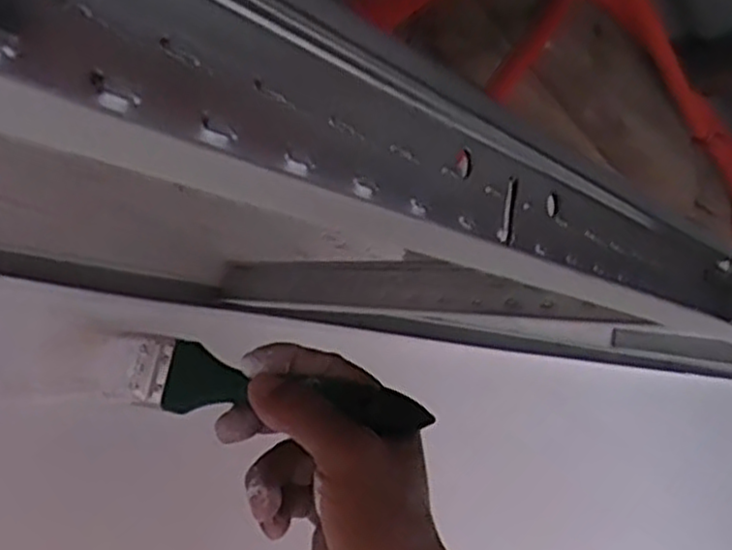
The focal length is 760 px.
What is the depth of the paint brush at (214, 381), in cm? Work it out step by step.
Edge pixels: (69, 361), (431, 412)
Actual span across the view ≈ 18.0 cm
Span in pixels = sqrt((431 - 69)^2 + (412 - 361)^2) = 366 px
Distance from the camera = focal length * actual span / span in pixels = 760 * 18.0 / 366 = 37.4 cm
